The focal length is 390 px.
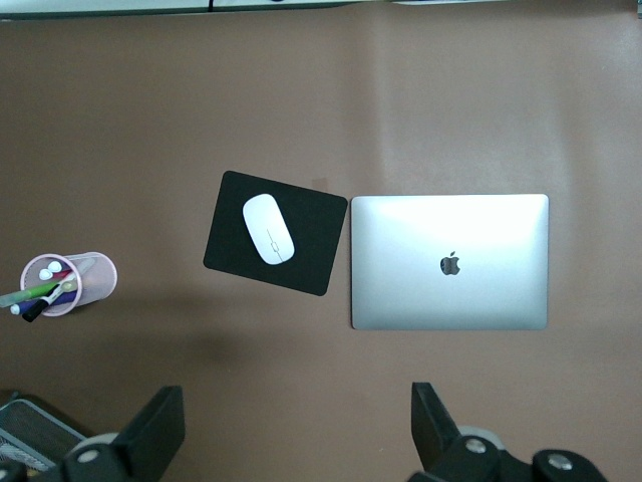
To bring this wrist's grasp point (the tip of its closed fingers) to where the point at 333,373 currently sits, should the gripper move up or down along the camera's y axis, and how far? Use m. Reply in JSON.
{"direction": "down", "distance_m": 0.145}

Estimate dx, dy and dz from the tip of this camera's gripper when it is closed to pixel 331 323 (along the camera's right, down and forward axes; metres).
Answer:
(0.022, 0.064, 0.463)

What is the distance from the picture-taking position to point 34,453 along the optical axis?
1.864 feet

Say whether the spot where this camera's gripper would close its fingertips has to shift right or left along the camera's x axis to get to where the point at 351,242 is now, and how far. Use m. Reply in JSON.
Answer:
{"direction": "right", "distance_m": 0.053}

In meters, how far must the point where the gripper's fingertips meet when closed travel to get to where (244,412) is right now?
0.537

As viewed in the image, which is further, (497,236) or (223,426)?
(223,426)

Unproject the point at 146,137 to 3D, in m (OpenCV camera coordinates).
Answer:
(-0.290, -0.177, 0.632)

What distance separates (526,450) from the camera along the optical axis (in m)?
0.616

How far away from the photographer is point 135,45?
2.058 ft

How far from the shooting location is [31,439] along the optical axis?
23.12 inches

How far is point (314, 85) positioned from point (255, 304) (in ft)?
1.189

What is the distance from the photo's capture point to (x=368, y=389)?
2.059 feet

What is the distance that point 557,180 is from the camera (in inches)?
23.48

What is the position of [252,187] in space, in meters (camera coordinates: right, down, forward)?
(-0.116, -0.093, 0.625)

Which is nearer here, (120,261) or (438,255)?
(438,255)

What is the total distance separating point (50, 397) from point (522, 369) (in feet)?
2.583

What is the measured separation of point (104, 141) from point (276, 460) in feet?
1.969

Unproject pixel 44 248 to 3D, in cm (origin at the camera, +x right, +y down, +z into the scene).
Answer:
(-47.2, 0.5, 65.1)

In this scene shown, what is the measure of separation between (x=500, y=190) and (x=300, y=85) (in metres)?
0.353

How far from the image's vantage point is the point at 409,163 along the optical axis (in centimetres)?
60.9

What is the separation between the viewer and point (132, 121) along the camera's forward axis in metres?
0.633

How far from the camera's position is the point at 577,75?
58.8cm

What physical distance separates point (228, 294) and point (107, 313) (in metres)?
0.210

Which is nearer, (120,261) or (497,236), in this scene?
(497,236)

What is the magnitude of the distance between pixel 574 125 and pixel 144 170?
0.682 m
